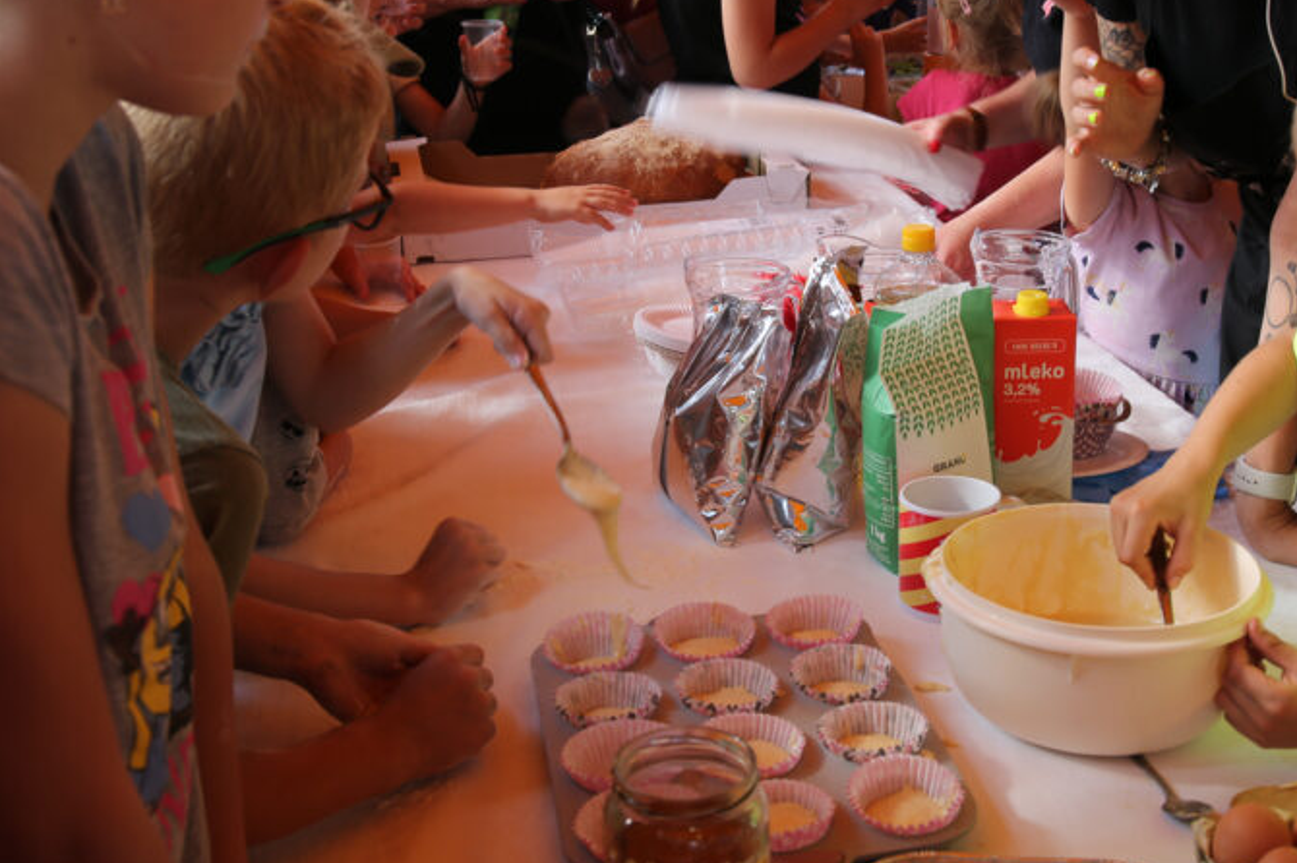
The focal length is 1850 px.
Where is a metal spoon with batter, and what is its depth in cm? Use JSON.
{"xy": [585, 482], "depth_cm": 139.1}
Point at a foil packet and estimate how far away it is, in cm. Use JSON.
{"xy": [819, 411], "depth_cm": 154.7}
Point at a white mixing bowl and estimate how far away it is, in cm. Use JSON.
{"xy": [1085, 631], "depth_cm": 120.3}
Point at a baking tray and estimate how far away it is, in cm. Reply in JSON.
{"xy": [812, 767], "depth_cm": 123.2}
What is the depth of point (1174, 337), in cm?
210.1
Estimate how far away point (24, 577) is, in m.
0.862
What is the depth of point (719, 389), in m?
1.569
